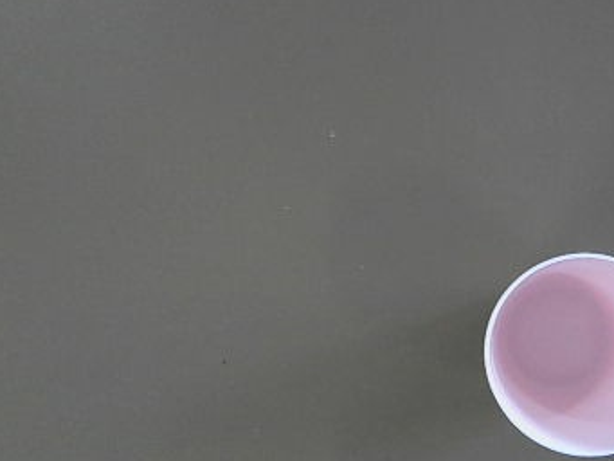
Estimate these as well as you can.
sensor-to-point at (44, 13) distance: 42.9 centimeters
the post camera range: not found
estimated depth of the pink cup: 38.1 centimeters
true distance the point at (274, 247) to the point at (11, 132): 14.2 centimeters
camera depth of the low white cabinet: not visible
